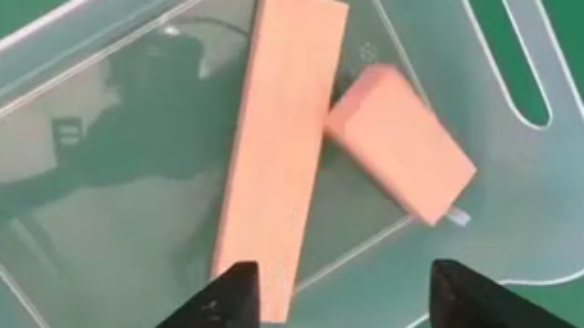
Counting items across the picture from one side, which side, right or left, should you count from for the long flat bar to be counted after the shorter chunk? Right.
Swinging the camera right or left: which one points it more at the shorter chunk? Right.
